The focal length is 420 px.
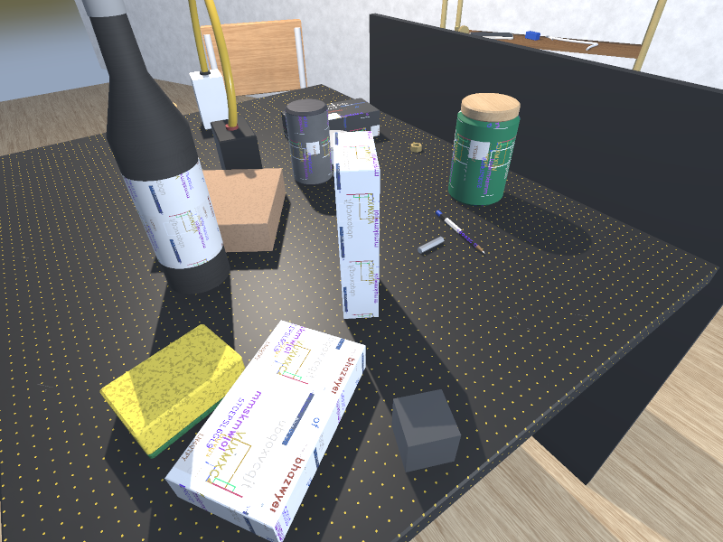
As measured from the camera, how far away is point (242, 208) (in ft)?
1.854

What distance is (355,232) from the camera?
1.287 feet

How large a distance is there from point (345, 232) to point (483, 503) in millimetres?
1020

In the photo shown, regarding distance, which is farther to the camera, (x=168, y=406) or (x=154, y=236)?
(x=154, y=236)

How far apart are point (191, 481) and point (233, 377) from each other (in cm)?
9.9

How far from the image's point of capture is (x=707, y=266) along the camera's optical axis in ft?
1.716

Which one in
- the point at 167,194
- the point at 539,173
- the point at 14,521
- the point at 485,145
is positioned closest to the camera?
the point at 14,521

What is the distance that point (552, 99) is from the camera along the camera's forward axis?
792mm

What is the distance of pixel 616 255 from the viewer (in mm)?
544

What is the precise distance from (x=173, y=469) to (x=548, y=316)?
39.0 cm

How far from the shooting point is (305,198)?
67.0cm

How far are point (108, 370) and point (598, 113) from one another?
82.6 cm

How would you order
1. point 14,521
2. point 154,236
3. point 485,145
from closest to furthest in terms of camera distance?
point 14,521, point 154,236, point 485,145

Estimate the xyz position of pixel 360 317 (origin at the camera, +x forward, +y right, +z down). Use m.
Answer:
(0.466, -0.002, 0.052)

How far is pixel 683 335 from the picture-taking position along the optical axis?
761mm

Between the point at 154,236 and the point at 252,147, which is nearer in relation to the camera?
the point at 154,236

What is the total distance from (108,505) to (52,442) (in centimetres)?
8.9

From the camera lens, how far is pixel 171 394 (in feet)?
1.156

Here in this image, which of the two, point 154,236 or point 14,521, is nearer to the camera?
point 14,521

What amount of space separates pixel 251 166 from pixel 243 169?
0.99 inches

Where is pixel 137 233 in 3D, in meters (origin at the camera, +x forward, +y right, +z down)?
(0.603, -0.321, -0.054)

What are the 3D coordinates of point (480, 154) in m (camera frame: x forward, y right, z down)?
(0.583, 0.165, -0.161)

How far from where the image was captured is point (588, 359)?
1.375 feet
